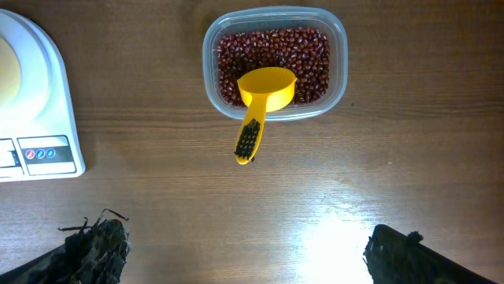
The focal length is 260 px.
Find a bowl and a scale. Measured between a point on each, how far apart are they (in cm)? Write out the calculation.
Bowl: at (277, 16), depth ≈ 27.8 cm
Scale: at (41, 155), depth ≈ 34.9 cm
Difference across the image ≈ 35.3 cm
Depth difference = 34.9 - 27.8 = 7.1 cm
Total distance = √(difference across the image² + depth difference²) = √(35.3² + 7.1²) = 36.0 cm
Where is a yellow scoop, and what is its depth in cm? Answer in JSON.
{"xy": [266, 84], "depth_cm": 28.1}
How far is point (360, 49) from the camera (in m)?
0.35
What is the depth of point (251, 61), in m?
0.32
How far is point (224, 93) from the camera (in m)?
0.32
